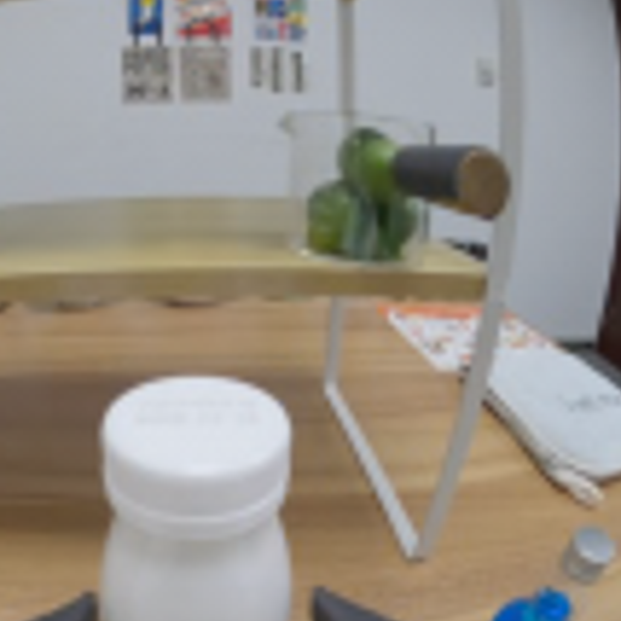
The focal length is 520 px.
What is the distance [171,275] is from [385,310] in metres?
0.509

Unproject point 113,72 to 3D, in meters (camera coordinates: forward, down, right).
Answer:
(1.692, -0.938, -0.700)

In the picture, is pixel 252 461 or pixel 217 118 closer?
pixel 252 461

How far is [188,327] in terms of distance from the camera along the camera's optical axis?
0.537 metres

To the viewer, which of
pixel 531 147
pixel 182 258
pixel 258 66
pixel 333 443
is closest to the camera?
pixel 182 258

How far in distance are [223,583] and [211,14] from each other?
2058 millimetres

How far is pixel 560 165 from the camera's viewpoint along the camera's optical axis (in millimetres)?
2309

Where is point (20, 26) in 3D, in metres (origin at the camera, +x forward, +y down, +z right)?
(1.518, -1.167, -1.042)

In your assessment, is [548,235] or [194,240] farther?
[548,235]

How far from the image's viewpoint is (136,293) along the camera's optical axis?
0.545ft

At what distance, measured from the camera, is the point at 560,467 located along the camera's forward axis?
327 mm

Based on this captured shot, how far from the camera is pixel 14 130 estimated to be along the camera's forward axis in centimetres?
165.2

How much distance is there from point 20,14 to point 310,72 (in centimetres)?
118.1

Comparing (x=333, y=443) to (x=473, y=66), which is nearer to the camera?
(x=333, y=443)

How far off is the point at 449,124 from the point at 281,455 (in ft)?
7.470

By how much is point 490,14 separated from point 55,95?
1966 millimetres

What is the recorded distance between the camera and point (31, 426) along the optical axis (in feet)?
1.076

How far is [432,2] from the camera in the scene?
190.0 cm

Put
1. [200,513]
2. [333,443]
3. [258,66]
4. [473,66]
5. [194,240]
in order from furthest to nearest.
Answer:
[473,66], [258,66], [333,443], [194,240], [200,513]

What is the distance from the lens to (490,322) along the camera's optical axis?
20.2 centimetres

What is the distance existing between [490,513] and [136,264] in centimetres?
26.3

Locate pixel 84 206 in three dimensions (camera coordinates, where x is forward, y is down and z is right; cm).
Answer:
(30.4, -7.2, -14.4)

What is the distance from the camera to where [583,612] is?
0.214 meters
